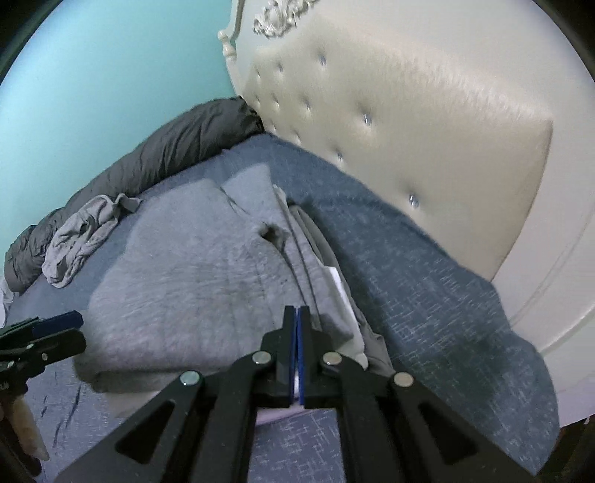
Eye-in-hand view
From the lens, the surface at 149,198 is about 69.2 cm away.
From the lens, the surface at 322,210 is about 36.1 cm away.
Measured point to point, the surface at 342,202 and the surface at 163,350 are 32.3 cm apart.
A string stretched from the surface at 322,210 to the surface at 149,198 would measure 68.5 cm.
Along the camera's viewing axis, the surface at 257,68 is 51.3 cm out.
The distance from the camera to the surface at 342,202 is 35.7 cm.
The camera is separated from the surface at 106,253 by 53.1 cm.
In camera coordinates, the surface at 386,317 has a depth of 21.8 cm.
